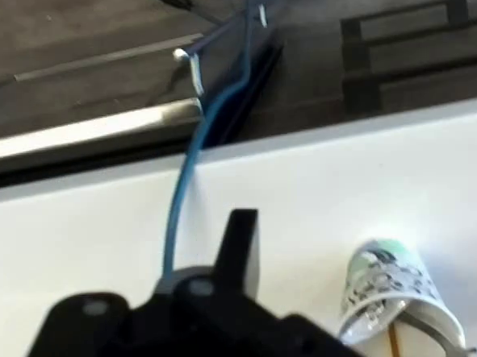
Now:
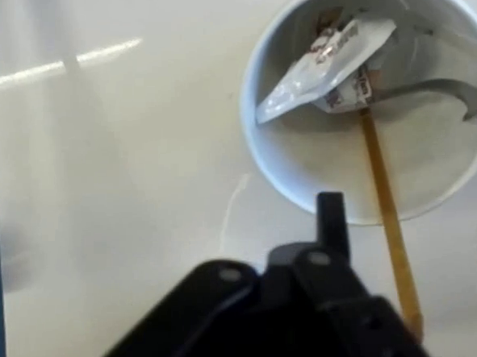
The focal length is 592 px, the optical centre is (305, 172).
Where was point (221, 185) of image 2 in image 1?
hidden
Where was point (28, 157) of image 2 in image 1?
hidden
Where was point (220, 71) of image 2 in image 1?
[303, 275]
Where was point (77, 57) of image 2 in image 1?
hidden
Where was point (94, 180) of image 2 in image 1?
hidden
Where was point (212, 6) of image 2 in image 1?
[303, 240]
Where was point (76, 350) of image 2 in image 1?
out of view
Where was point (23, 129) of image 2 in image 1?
hidden
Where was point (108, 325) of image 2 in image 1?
out of view
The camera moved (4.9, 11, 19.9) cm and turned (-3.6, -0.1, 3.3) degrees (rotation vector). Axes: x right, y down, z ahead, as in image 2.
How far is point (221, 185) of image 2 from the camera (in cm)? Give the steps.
Match in image 1: hidden, so can't triangulate
Estimated depth ≈ 34.2 cm
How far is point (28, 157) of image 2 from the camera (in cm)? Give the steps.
Match in image 1: hidden, so can't triangulate
Estimated depth ≈ 33.7 cm
